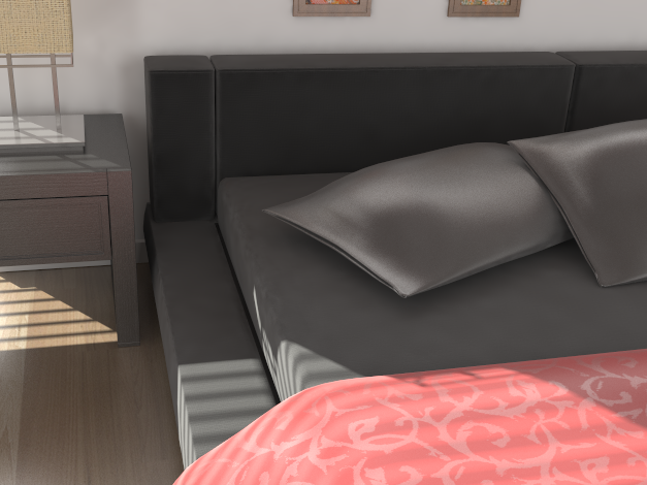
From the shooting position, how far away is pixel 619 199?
72.2 inches

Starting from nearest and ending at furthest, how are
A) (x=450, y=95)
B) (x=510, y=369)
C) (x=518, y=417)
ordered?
(x=518, y=417)
(x=510, y=369)
(x=450, y=95)

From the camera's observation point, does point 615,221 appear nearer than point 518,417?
No

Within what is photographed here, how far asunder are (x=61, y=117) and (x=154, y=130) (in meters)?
0.22

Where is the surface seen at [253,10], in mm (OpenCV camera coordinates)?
(-172, -569, 2269)

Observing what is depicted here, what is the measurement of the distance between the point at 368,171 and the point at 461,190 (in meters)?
0.19

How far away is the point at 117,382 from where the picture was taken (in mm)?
1941

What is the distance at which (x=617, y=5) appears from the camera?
2.50 metres

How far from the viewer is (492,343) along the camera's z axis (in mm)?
1555

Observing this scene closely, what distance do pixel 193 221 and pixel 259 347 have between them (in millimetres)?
571

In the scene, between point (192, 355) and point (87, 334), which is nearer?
point (192, 355)

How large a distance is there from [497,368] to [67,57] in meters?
1.34

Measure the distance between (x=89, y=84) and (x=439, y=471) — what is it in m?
1.45

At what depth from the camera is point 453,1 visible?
7.78 ft

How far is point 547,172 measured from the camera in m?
1.94

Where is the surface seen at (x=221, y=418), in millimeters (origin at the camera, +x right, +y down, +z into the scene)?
(-171, 295, 1527)

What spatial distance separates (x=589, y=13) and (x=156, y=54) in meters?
1.16

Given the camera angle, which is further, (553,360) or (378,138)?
(378,138)

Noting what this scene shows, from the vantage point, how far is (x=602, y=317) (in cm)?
166

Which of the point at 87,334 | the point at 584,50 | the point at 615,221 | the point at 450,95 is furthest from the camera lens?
the point at 584,50

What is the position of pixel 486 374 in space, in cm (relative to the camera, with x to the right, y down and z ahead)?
(25, 20, 141)

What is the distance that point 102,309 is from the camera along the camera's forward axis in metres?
2.22

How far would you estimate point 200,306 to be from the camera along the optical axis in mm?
1873
